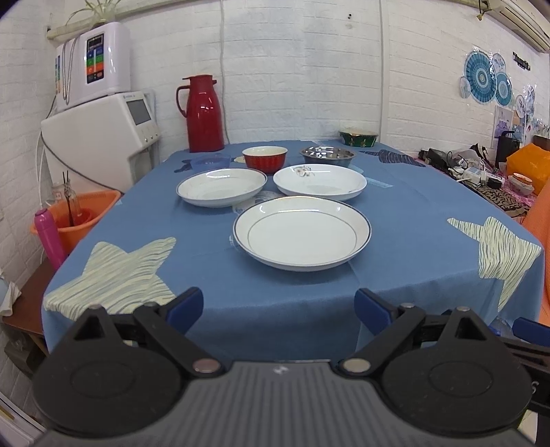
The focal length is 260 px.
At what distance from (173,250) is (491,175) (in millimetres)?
1259

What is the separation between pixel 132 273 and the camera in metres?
0.286

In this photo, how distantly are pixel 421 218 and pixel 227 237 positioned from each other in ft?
1.067

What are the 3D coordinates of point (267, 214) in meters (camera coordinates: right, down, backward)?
(-0.025, -0.021, -0.386)

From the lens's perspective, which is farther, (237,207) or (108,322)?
(237,207)

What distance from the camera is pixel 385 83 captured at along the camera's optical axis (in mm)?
942

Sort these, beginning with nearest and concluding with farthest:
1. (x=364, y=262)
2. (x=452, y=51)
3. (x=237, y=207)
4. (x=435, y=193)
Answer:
(x=364, y=262), (x=237, y=207), (x=435, y=193), (x=452, y=51)

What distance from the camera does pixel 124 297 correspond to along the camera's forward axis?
247mm

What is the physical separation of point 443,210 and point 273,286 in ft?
1.230

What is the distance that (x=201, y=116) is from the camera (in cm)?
82.8

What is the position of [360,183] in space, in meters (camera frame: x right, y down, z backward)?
(0.148, -0.089, -0.482)

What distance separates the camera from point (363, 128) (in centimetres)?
103.6

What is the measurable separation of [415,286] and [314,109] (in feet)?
2.970

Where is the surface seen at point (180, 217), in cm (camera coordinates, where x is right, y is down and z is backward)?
(-17.9, -1.9, -41.9)

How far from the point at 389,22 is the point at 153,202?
46.48 inches

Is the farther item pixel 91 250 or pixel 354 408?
pixel 91 250

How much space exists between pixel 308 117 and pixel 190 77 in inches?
19.76

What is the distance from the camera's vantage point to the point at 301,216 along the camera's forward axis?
1.274 feet

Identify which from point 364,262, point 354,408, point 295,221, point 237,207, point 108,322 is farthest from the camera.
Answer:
point 237,207

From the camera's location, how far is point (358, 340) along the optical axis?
0.928 ft

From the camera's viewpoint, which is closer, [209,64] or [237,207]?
[237,207]

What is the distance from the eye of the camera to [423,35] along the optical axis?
0.823 metres

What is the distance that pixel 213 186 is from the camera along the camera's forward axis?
1.710ft
